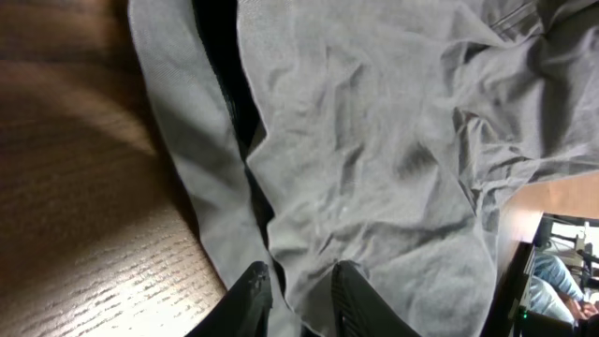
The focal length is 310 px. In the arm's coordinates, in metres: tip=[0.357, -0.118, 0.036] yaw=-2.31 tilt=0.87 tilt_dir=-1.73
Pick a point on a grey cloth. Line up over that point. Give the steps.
Grey cloth: at (408, 188)
Where the gripper would land: (223, 247)
Gap right in the image ≈ 0.140 m
Gap up in the image ≈ 0.018 m
Image right, in the arm's axes = (cos(yaw), sin(yaw)) = (cos(-2.31), sin(-2.31)) = (-0.674, -0.739)
Image up, in the arm's axes = (-sin(yaw), cos(yaw)) = (0.739, -0.674)
Move = gap right × image right + gap up × image up = 0.140 × (-0.674, -0.739) + 0.018 × (0.739, -0.674) = (-0.081, -0.116) m
Goal = tip + move = (0.357, -0.118) + (-0.081, -0.116) = (0.276, -0.234) m
Length of the move = √((-0.081)² + (-0.116)²) = 0.141 m
Lined up to begin with (within 0.02 m)? 0.141 ≥ 0.02, so no
